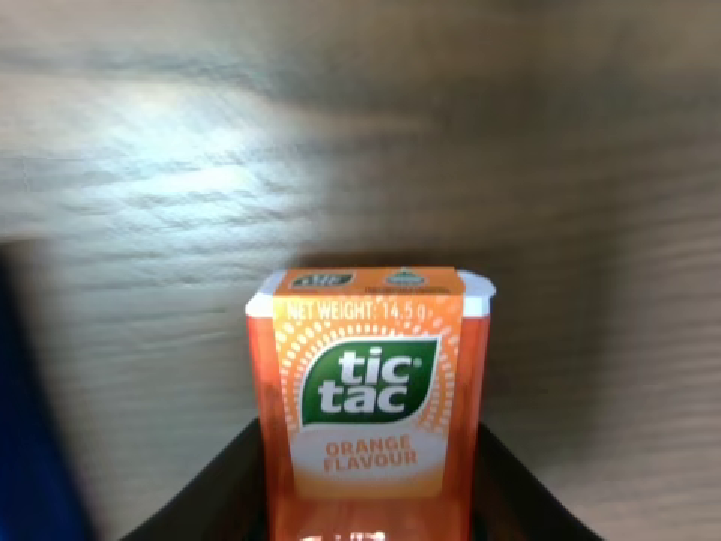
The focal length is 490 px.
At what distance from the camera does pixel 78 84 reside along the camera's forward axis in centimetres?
9.1

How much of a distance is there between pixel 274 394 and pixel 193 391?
0.04 metres

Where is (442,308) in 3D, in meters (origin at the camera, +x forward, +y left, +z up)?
(0.072, -0.012, -0.006)

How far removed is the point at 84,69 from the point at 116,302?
0.151 ft

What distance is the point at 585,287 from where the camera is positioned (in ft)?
0.35

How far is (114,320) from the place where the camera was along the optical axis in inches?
4.05

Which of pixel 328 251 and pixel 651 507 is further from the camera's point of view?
pixel 651 507

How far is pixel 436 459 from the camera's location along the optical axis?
0.08m

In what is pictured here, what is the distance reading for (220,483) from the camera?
0.07 m

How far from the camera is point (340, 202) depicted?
0.10 metres

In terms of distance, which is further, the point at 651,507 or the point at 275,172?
the point at 651,507

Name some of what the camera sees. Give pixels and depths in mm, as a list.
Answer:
- orange candy box [373, 394]: 75 mm

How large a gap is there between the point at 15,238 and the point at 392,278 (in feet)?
0.25

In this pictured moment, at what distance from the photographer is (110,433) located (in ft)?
0.36

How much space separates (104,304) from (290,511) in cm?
5.8

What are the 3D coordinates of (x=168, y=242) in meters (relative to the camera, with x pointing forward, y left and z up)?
(0.100, 0.039, 0.006)

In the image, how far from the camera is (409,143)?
9.8cm
